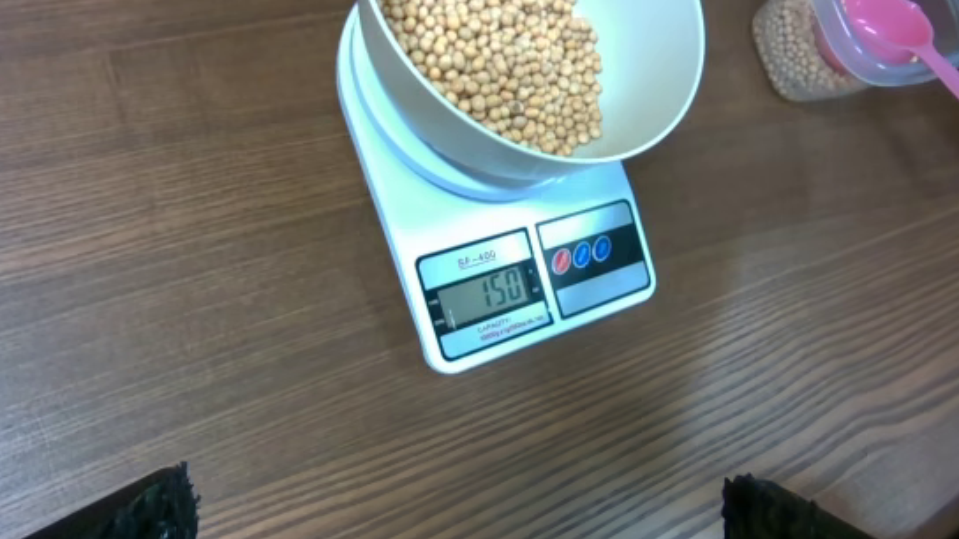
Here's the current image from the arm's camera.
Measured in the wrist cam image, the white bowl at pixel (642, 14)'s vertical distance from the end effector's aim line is eight centimetres up.
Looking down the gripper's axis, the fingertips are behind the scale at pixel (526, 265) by twenty-two centimetres.
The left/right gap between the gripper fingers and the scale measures three centimetres right.
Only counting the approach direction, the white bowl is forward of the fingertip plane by twenty-six centimetres.
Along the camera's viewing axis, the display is thirty centimetres out.
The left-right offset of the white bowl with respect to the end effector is nine centimetres right.
